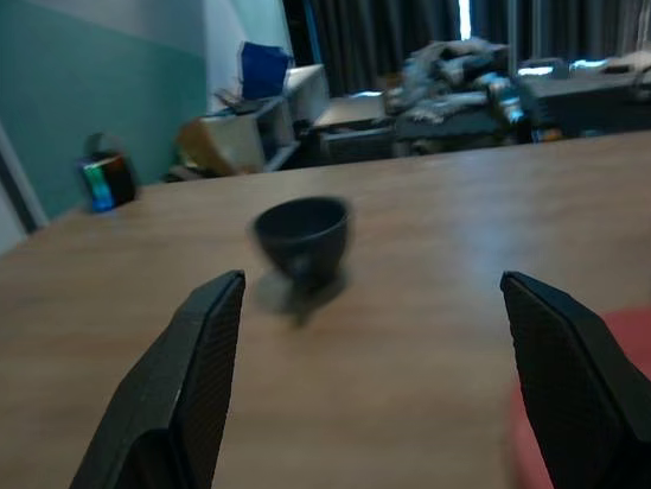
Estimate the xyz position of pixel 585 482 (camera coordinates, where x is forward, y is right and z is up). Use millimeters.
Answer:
(76, 40, -36)

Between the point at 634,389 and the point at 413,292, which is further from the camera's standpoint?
the point at 413,292

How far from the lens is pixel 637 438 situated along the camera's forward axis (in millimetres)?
65

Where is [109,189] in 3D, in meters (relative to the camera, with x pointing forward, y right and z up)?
(0.761, -0.343, 0.088)

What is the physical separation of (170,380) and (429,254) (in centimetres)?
39.9

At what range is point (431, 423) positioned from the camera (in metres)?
0.282

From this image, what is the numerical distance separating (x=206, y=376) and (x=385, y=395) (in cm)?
24.8

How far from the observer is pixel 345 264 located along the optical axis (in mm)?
464

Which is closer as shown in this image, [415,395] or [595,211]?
[415,395]

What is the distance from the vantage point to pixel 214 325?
8.3 centimetres

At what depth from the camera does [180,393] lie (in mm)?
70

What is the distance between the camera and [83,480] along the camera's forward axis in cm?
6.3

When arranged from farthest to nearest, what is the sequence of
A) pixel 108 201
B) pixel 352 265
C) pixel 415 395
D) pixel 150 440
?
pixel 108 201 → pixel 352 265 → pixel 415 395 → pixel 150 440

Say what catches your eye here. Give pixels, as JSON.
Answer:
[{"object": "plate", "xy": [642, 355]}]

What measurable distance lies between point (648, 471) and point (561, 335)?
0.072ft

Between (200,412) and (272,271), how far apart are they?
0.400m

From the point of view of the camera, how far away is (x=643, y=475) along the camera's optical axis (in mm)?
68

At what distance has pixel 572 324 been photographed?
82 mm
